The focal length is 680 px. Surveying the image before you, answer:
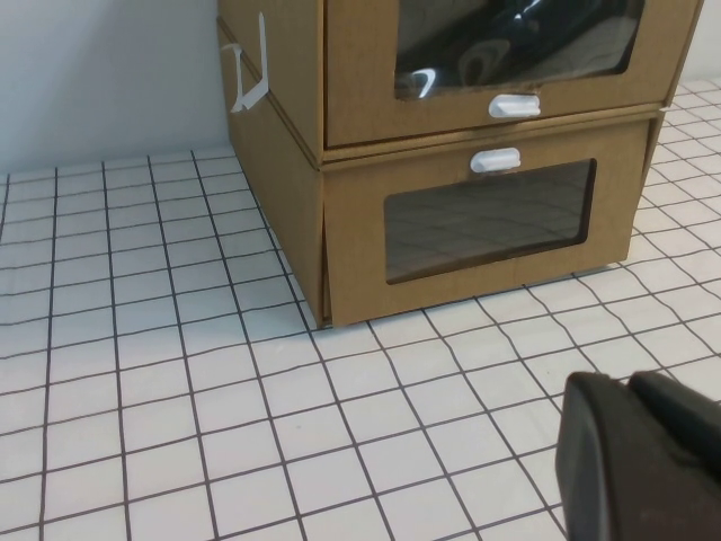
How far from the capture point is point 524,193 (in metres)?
0.524

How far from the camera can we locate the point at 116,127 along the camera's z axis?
725 mm

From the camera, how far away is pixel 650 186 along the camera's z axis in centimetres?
71.5

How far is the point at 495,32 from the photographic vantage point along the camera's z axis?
1.457ft

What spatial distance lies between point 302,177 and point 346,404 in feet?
0.538

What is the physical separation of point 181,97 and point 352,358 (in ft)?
1.257

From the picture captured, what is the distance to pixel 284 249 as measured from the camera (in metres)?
0.599

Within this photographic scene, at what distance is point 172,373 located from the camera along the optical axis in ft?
1.595

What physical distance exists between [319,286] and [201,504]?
176 millimetres

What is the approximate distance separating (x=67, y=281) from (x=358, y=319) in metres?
0.246

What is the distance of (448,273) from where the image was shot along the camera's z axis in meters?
0.535

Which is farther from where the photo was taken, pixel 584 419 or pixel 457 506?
pixel 457 506

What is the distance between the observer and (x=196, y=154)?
2.458 feet

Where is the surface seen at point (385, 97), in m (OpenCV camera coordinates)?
(0.021, -0.117, 0.440)

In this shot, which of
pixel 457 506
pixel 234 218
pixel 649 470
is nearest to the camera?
pixel 649 470

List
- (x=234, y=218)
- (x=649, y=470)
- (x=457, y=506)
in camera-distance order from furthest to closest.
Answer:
1. (x=234, y=218)
2. (x=457, y=506)
3. (x=649, y=470)

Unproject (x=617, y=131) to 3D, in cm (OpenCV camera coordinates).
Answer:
(20.0, -11.2, 52.1)

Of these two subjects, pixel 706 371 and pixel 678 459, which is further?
pixel 706 371

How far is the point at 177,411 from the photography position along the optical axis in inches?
18.05

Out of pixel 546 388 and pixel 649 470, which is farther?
pixel 546 388

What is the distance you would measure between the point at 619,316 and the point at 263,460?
1.003 feet

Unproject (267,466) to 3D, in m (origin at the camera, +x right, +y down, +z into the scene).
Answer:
(-0.053, 0.116, 0.425)
